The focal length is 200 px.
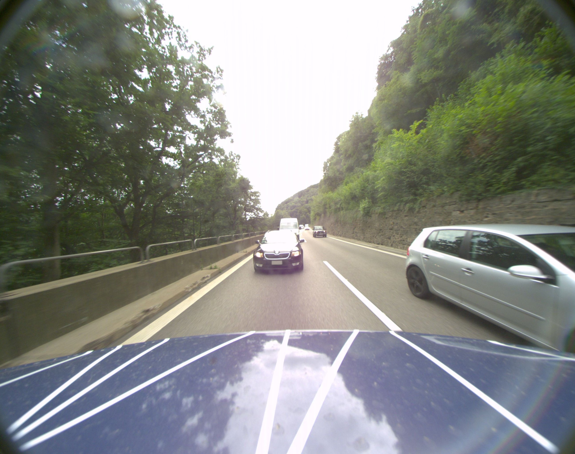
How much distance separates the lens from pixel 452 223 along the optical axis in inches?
315

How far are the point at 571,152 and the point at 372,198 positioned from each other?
12.8 meters

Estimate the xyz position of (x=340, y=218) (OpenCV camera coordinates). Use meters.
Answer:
(7.03, -1.47, 27.33)

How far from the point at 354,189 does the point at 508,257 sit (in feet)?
64.2

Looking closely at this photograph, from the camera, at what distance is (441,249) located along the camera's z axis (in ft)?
15.4

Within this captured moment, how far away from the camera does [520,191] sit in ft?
20.0

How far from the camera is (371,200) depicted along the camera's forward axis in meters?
18.0

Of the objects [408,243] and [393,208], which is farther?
[393,208]

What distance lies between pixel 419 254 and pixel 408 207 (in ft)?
23.5

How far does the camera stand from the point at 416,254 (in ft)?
15.5

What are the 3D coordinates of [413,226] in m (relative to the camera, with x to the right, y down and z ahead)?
(6.47, -0.16, 10.48)

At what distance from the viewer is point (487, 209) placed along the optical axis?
6675 millimetres

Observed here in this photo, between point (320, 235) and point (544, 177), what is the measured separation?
24.8 meters

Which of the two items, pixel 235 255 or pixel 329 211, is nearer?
pixel 235 255

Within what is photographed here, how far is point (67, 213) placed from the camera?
8107mm

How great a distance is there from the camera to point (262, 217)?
2118 inches

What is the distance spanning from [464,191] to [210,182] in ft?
69.2

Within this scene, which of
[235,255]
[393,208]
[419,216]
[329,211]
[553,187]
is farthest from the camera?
[329,211]

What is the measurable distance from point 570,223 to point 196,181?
24.1m

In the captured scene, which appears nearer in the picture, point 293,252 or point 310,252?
point 293,252

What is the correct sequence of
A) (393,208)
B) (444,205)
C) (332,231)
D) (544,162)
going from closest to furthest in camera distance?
(544,162) < (444,205) < (393,208) < (332,231)

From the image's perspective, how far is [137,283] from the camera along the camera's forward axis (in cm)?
430

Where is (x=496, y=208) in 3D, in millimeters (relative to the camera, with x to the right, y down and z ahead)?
(6557, -661, 6361)
